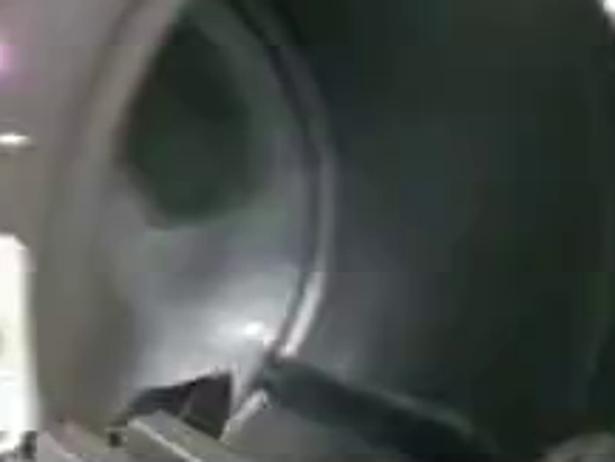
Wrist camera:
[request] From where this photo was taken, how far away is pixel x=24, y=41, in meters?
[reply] 0.394
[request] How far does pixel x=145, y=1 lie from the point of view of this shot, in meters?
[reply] 0.423
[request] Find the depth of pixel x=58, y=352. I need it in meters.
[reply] 0.421
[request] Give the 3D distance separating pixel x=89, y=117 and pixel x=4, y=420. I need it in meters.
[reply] 0.131
